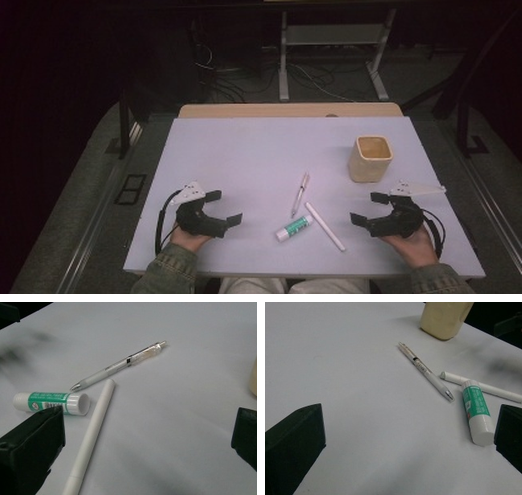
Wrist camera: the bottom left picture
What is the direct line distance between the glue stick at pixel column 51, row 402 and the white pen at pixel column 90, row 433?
62 mm.
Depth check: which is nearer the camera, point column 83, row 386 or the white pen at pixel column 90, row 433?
The white pen at pixel column 90, row 433.
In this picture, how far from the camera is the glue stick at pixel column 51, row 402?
198 mm.
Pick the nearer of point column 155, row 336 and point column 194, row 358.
Point column 194, row 358.
